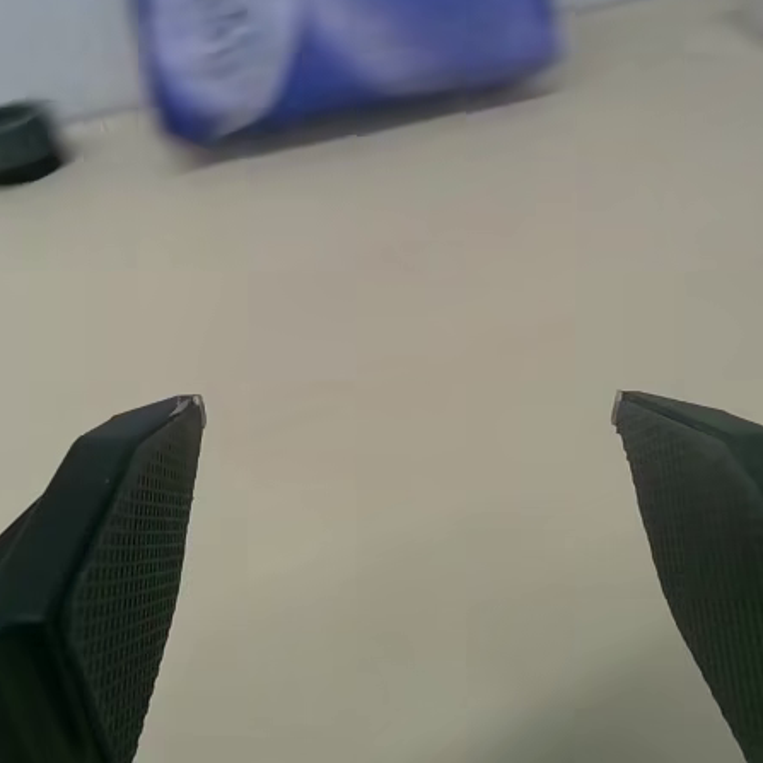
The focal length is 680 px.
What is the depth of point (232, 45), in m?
0.386
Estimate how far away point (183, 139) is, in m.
0.410
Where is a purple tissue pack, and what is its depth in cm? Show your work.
Location: (340, 21)
Edges: (139, 44), (557, 44)
Size in the image = 557 − 139 = 418 px
Physical size ≈ 25.1 cm
Depth = focal length × physical size ÷ size in the image = 680 × 25.1 ÷ 418 = 40.8 cm
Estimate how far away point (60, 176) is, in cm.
43.5
